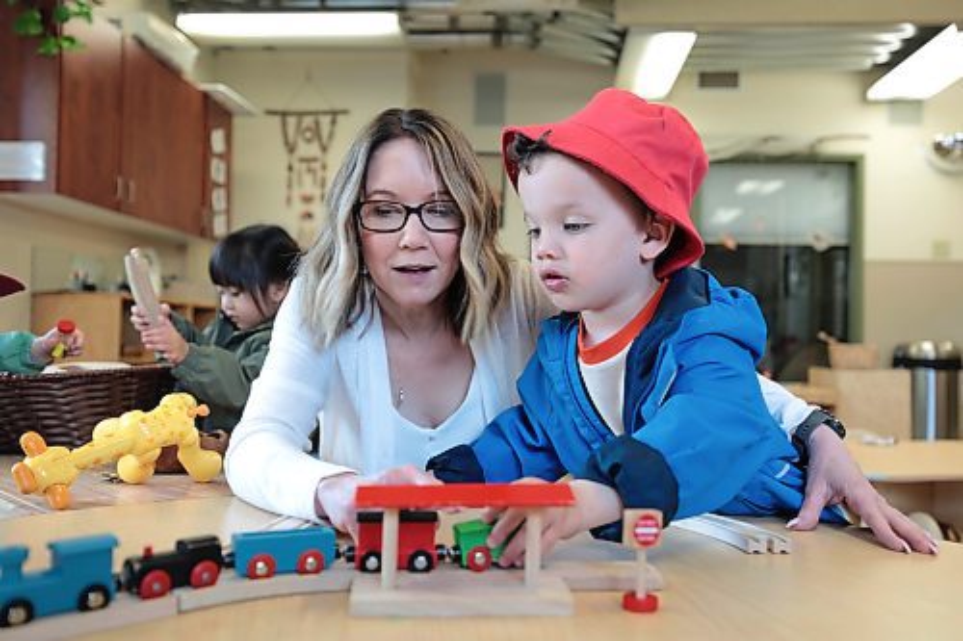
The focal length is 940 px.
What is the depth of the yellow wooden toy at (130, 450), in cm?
113.8
